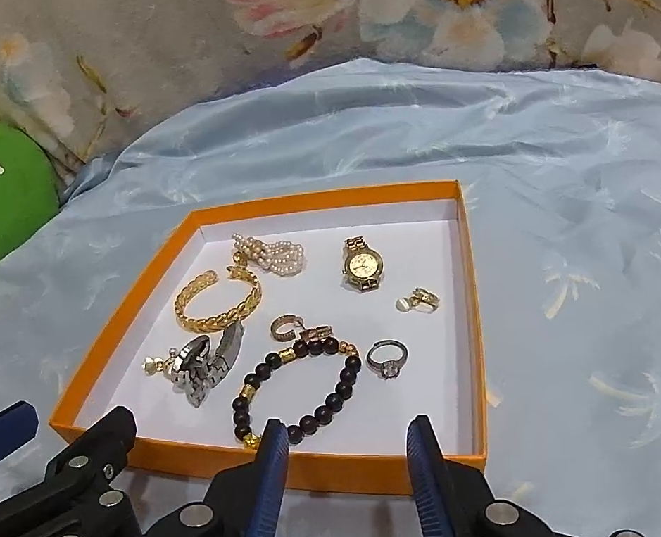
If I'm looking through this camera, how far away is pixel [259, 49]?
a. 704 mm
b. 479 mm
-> b
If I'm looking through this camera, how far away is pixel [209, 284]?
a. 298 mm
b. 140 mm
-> a
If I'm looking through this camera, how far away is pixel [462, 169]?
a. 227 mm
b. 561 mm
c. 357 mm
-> c
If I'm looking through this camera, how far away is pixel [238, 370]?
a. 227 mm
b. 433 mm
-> a
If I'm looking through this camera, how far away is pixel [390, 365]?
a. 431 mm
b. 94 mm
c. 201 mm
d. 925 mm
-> c
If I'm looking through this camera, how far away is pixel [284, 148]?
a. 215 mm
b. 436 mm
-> b
